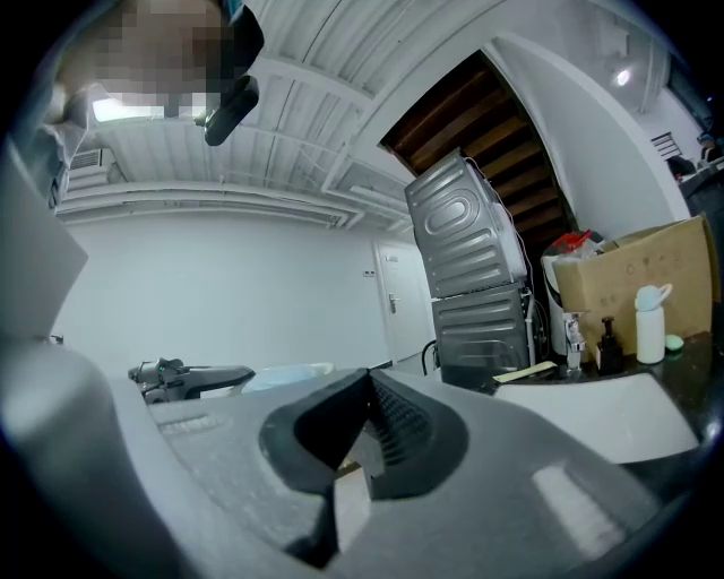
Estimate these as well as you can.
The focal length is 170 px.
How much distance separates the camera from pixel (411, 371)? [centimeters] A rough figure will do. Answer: Roughly 225 cm from the viewpoint.
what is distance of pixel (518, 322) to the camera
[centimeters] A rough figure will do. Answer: 65 cm, roughly.
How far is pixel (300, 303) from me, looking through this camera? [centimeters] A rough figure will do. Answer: Roughly 213 cm from the viewpoint.
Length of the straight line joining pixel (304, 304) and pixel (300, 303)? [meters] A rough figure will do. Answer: Straight line: 0.06 m.
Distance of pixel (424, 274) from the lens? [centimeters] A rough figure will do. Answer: It's roughly 370 cm from the lens.
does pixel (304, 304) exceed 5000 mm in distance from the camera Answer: nope
